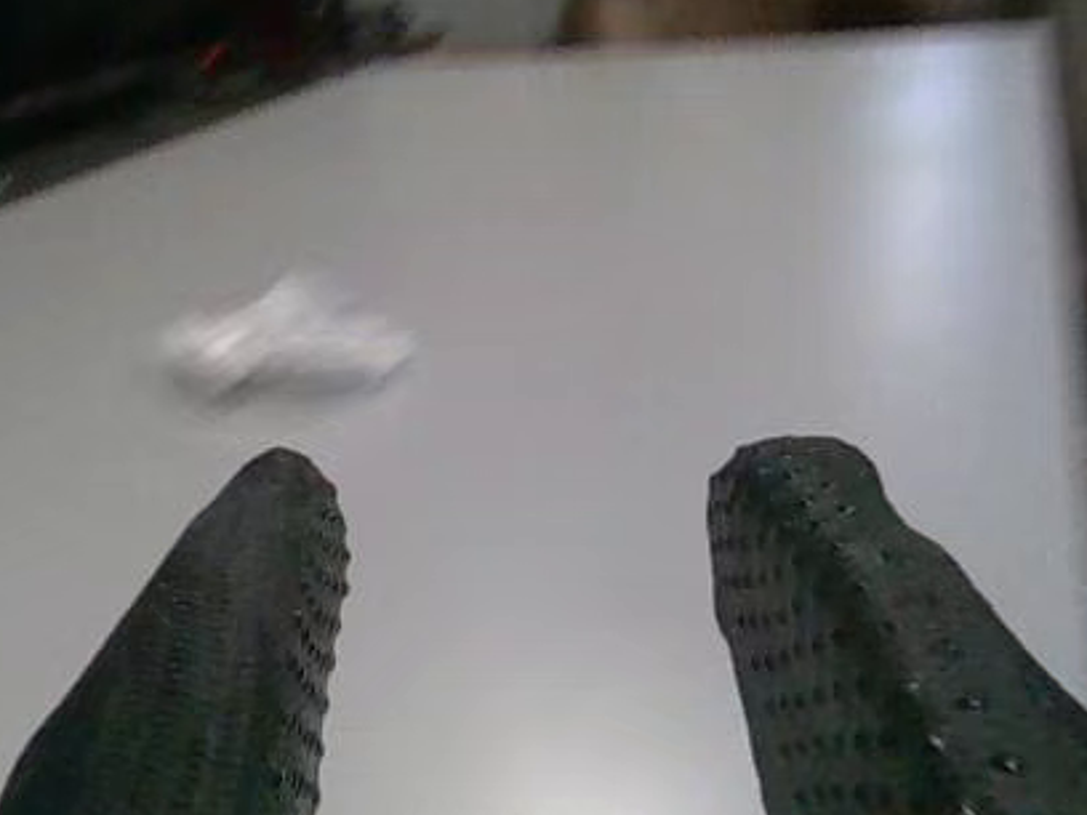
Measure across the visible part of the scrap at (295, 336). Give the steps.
Actual span ≈ 10.3 cm
Endpoints: (158, 347), (402, 328)
Span in the image = sqrt((402 - 158)^2 + (347 - 328)^2) = 245 px
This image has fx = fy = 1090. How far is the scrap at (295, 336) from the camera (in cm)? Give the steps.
Depth = focal length * actual span / span in the image = 1090 * 10.3 / 245 = 45.8 cm
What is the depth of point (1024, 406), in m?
0.356
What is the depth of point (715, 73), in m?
0.897
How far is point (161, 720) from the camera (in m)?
0.064
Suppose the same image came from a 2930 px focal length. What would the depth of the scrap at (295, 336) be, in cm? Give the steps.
Depth = focal length * actual span / span in the image = 2930 * 10.3 / 245 = 123.2 cm
